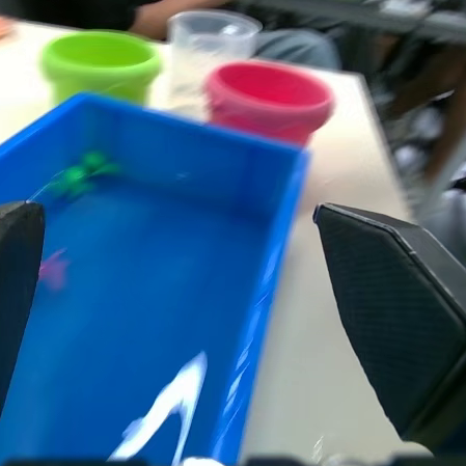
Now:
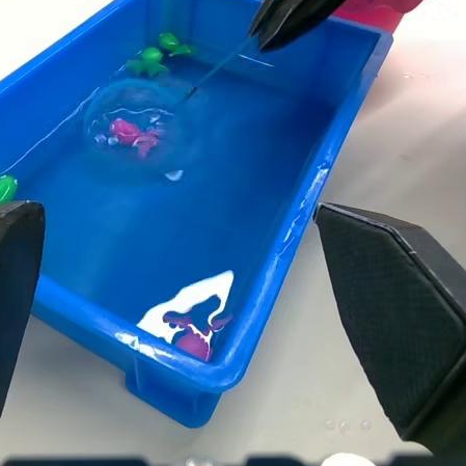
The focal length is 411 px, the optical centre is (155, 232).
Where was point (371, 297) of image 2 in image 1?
on the gripper
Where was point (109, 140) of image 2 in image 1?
hidden
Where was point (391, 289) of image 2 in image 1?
on the gripper
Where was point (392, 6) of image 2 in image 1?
[307, 127]
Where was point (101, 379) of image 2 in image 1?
out of view
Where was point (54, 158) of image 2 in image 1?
out of view
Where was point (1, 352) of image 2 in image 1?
on the gripper
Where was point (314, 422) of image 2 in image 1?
out of view
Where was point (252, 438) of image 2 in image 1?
out of view
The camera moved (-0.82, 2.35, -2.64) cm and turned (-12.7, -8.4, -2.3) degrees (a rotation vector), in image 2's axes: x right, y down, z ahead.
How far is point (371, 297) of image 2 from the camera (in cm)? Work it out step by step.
In image 1: it moves with the camera, so can't triangulate
Depth by eye ≈ 7.6 cm
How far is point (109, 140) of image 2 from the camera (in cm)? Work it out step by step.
In image 1: hidden, so can't triangulate
Depth by eye ≈ 28.6 cm
